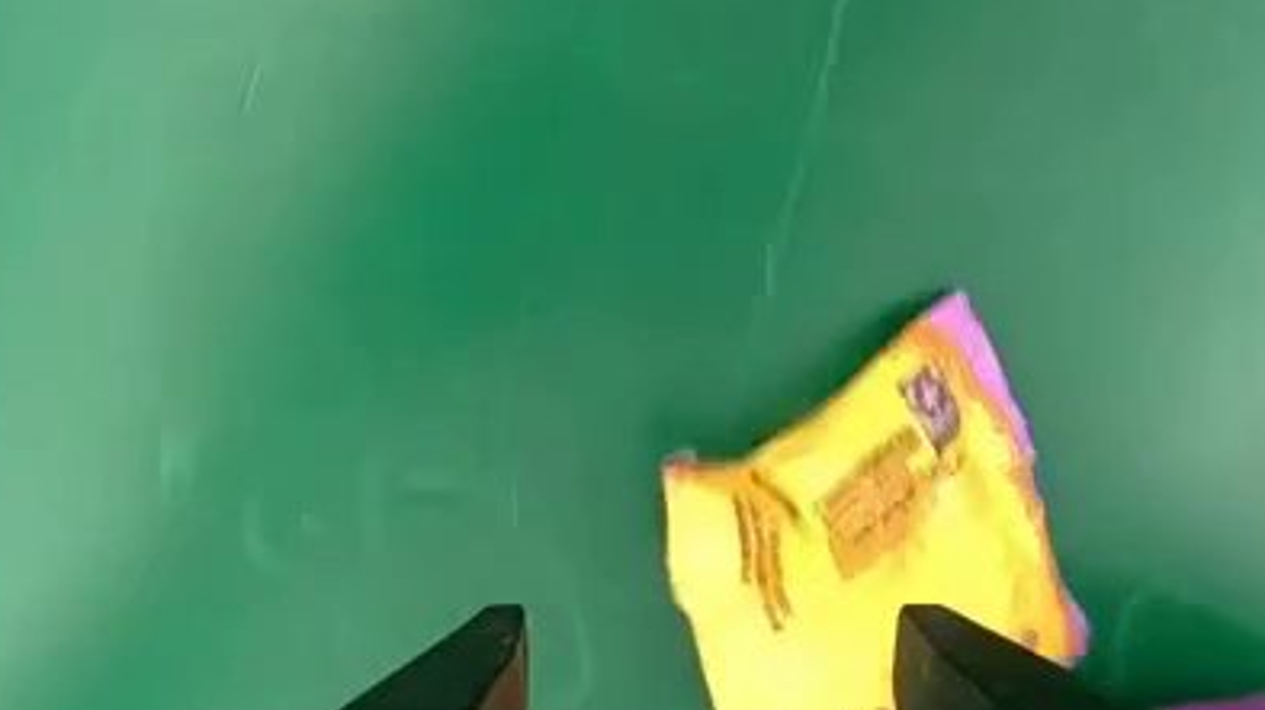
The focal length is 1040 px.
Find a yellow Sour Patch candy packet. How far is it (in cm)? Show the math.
Location: (874, 515)
Endpoints: (695, 637), (1033, 488)
Size in the image = √((1033 − 695)² + (637 − 488)²) = 369 px
Actual size ≈ 6.1 cm
Depth = focal length × actual size ÷ size in the image = 1040 × 6.1 ÷ 369 = 17.2 cm
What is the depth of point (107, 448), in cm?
15.8
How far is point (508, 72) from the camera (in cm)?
14.3
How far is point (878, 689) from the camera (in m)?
0.170
